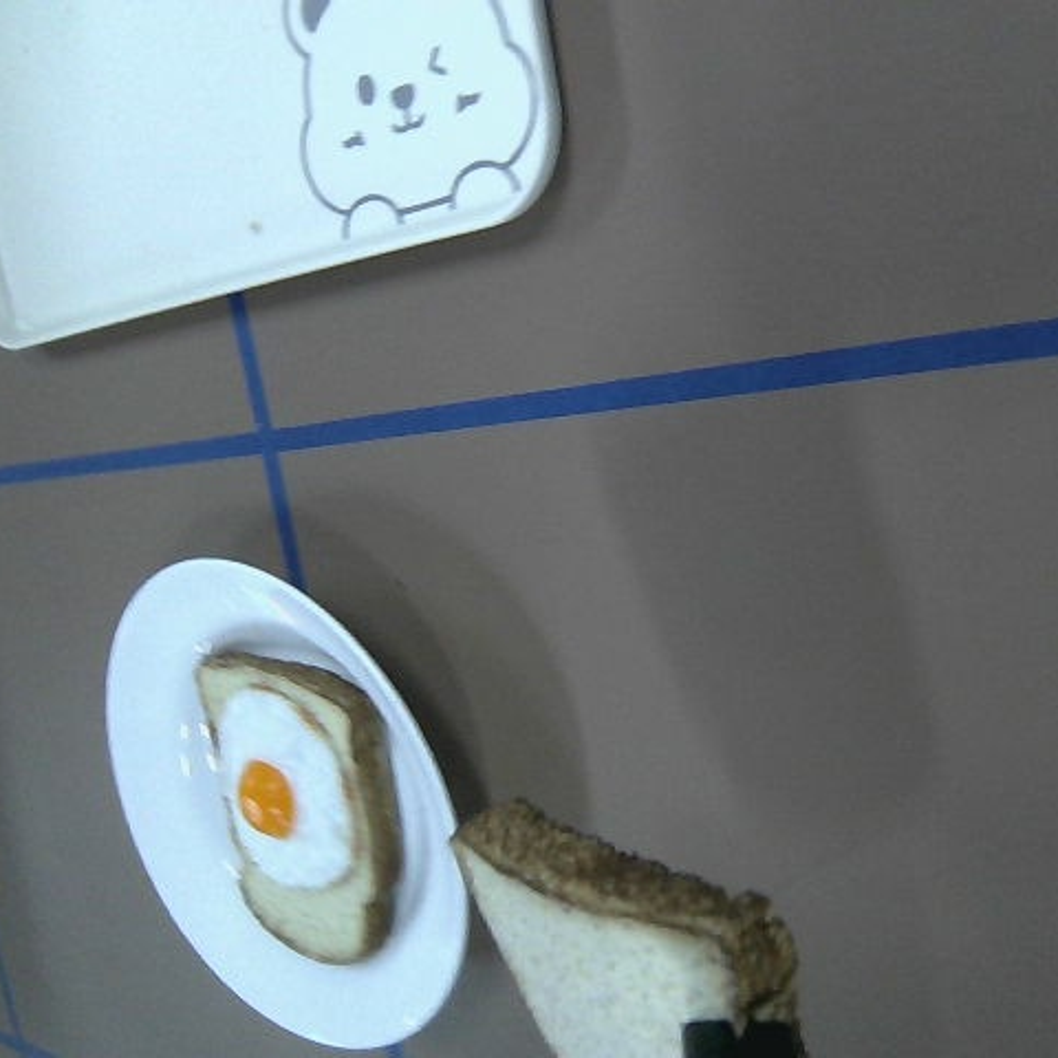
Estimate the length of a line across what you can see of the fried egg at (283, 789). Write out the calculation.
Real span ≈ 8.9 cm
Opposite edges: (262, 691), (305, 886)
Span in pixels = √((305 - 262)² + (886 - 691)²) = 200 px
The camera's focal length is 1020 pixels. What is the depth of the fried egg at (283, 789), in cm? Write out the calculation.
Distance from the camera = focal length · real span / span in pixels = 1020 · 8.9 / 200 = 45.4 cm
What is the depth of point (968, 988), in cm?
32.7
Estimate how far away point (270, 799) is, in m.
0.45
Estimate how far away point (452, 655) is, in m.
0.41
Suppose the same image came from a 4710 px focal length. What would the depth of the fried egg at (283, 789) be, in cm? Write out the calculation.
Distance from the camera = focal length · real span / span in pixels = 4710 · 8.9 / 200 = 209.6 cm
